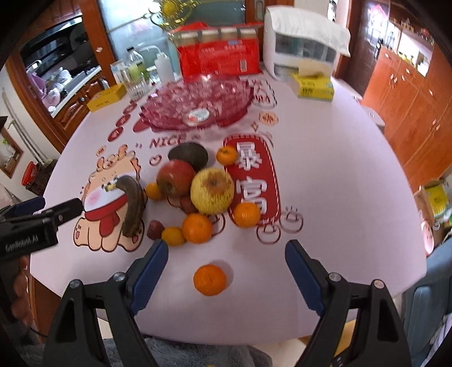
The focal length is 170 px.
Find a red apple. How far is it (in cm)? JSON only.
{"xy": [175, 177], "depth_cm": 25.1}
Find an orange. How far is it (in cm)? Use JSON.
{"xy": [197, 226], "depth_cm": 23.5}
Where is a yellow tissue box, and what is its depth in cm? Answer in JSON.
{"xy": [319, 88], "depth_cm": 40.2}
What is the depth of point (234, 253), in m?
0.249
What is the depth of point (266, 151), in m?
0.340
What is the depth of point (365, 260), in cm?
21.9
